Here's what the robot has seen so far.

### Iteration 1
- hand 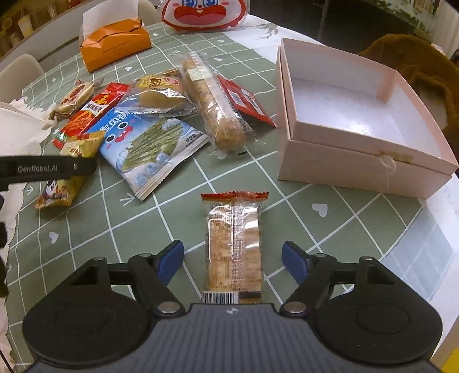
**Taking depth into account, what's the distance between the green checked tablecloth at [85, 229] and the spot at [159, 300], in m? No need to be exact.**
Straight line: 0.16 m.

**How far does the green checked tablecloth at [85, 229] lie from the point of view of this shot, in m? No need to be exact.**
Around 0.17 m.

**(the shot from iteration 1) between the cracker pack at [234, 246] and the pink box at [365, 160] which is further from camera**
The more distant is the pink box.


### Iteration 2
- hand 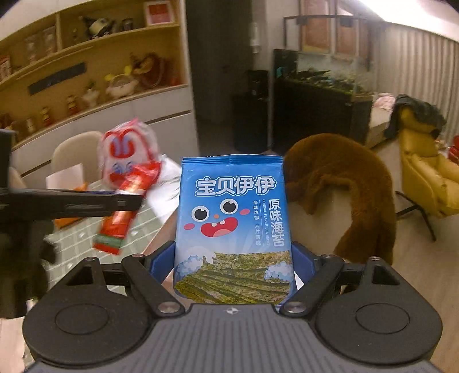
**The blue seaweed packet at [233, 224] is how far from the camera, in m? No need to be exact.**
0.13 m or so.

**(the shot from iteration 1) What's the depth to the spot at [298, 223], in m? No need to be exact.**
The spot at [298, 223] sits about 0.17 m away.

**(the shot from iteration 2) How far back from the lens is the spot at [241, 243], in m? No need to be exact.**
0.13 m.

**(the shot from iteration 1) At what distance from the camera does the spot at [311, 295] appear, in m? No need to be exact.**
Around 0.06 m.

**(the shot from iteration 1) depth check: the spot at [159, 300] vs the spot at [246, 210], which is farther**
It's the spot at [246, 210].

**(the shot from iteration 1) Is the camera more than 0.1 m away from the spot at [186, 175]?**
yes

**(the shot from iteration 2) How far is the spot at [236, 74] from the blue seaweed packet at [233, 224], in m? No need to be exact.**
About 2.89 m.

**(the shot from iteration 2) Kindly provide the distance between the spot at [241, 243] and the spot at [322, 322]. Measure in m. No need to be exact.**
Close to 0.08 m.

